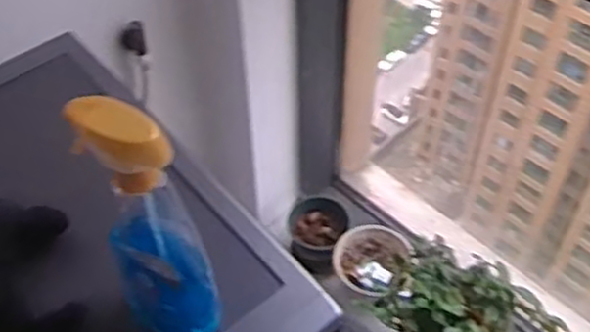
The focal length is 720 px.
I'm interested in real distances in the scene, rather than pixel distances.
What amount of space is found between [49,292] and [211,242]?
0.525 ft

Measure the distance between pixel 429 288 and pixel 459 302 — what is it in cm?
5.9

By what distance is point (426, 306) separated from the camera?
1.295 meters

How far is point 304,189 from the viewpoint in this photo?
1.712 meters

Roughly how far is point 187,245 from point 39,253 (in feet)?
0.667

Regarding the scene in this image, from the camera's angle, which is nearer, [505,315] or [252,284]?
[252,284]

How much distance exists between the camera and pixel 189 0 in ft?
4.192

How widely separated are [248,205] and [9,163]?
72.1cm

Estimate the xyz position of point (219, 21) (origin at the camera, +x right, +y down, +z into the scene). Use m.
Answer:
(-0.143, -0.272, 1.335)

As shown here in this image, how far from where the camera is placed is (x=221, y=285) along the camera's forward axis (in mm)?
685

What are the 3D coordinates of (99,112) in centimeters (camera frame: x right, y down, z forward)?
(-13.5, -3.7, 48.8)

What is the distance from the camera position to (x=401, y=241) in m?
1.552

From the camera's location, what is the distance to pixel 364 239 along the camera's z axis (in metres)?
1.557

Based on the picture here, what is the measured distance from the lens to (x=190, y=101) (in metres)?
1.437

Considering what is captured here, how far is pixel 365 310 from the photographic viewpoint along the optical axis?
137.9cm

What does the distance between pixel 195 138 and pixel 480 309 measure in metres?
0.645

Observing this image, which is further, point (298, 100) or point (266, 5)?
point (298, 100)

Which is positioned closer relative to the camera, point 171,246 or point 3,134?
point 171,246

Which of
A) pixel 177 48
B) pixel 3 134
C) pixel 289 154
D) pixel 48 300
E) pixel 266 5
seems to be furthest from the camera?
pixel 289 154

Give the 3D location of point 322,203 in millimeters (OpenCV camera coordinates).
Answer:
(59, 81, 1601)

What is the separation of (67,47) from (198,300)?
0.443m

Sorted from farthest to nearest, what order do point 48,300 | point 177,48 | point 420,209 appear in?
point 420,209 > point 177,48 > point 48,300

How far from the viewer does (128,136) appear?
1.575 ft
